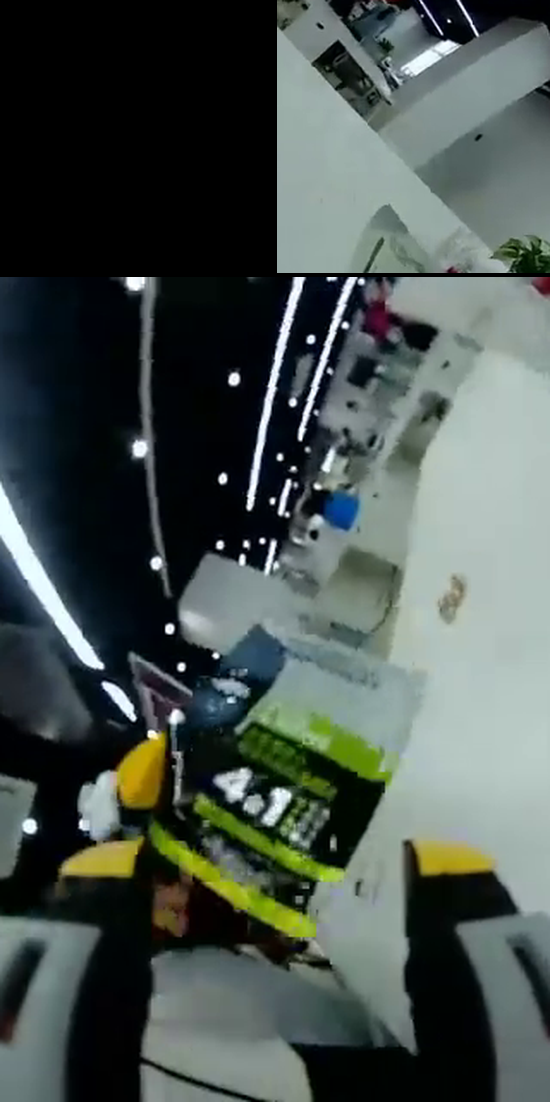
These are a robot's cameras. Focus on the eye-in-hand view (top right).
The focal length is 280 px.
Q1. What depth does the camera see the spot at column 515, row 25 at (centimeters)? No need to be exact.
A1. It's roughly 293 cm from the lens.

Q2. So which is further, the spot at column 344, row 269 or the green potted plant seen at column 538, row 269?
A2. The green potted plant seen at column 538, row 269 lies farther out.

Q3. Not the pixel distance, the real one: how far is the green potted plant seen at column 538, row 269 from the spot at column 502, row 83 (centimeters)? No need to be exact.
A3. 227 cm

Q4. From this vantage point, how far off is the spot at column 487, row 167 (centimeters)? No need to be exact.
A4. Estimated at 333 cm.

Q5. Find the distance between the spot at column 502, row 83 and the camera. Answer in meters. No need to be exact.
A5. The depth is 2.84 m.

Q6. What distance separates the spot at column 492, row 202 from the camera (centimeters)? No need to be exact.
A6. Depth: 294 cm.

